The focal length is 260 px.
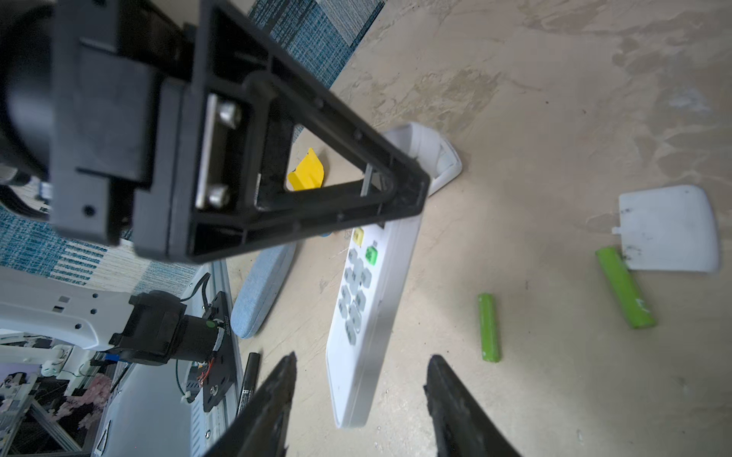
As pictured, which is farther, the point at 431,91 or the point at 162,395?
the point at 162,395

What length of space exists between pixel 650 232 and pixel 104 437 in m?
1.053

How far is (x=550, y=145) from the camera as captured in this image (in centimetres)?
21.4

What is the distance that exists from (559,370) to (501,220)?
10.5 cm

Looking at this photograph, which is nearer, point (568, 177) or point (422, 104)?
point (568, 177)

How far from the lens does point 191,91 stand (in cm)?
6.2

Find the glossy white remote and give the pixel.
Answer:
(372, 301)

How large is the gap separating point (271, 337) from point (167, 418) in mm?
302

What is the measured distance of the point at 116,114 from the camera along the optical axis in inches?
2.41

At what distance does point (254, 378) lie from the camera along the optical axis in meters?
0.339

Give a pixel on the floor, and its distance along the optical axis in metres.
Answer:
(555,118), 0.220 metres

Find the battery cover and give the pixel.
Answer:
[669,227]

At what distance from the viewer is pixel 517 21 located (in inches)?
11.59

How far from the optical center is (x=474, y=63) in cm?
31.4

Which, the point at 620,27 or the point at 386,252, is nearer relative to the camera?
the point at 386,252

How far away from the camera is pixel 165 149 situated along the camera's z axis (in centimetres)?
6.3

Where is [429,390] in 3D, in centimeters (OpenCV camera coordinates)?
(2.4, 5.4, 9.0)

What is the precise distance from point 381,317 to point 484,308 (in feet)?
0.381

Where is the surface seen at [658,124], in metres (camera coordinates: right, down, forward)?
(0.199, -0.063, 0.172)

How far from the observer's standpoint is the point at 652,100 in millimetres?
180
